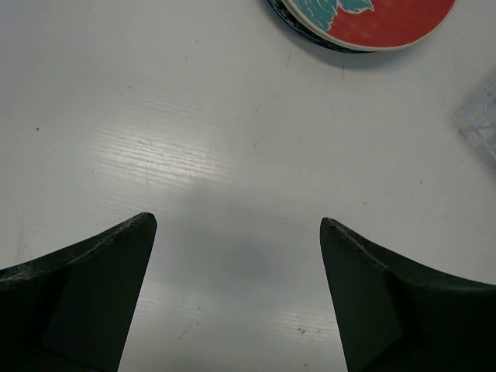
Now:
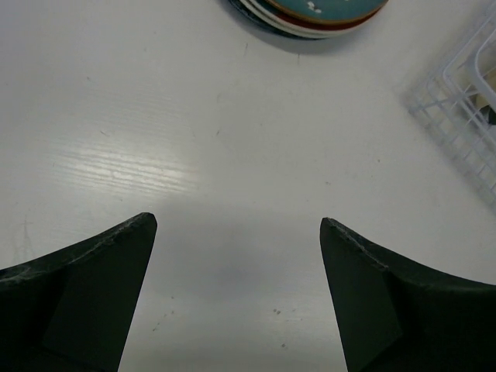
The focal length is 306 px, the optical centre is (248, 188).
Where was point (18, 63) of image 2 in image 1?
[67, 69]
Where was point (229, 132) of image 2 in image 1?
[265, 146]
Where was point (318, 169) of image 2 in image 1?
[354, 188]
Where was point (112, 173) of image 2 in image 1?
[147, 181]
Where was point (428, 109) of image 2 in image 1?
[481, 131]
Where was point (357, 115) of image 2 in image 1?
[401, 134]
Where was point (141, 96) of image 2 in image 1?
[180, 105]
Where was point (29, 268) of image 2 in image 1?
on the gripper
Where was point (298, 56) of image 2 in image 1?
[343, 69]
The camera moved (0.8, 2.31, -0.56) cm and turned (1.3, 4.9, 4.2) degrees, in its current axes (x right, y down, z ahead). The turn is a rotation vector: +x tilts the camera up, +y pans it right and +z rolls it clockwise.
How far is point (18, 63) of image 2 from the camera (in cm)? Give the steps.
Same point in image 1: (67, 69)
Lens distortion: small
Corrected for the turn = (67, 69) rotated by (-1.3, -4.9, -4.2) degrees = (23, 85)
Disparity in y = 85 − 63 = 22 px
Pixels from centre = 85 − 188 = -103 px
Depth = (focal length × move down − pixels from centre × move ahead) ÷ disparity = (306 × 2.31 − (-103) × (-0.56)) ÷ 22 = (706.86 − 57.68) ÷ 22 = 649.18 ÷ 22 = 29.5 cm
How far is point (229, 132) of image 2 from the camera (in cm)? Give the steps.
Same point in image 1: (265, 146)
Lens distortion: small
Corrected for the turn = (265, 146) rotated by (-1.3, -4.9, -4.2) degrees = (236, 153)
Disparity in y = 153 − 132 = 21 px
Pixels from centre = 153 − 188 = -35 px
Depth = (focal length × move down − pixels from centre × move ahead) ÷ disparity = (306 × 2.31 − (-35) × (-0.56)) ÷ 21 = (706.86 − 19.6) ÷ 21 = 687.26 ÷ 21 = 32.7 cm
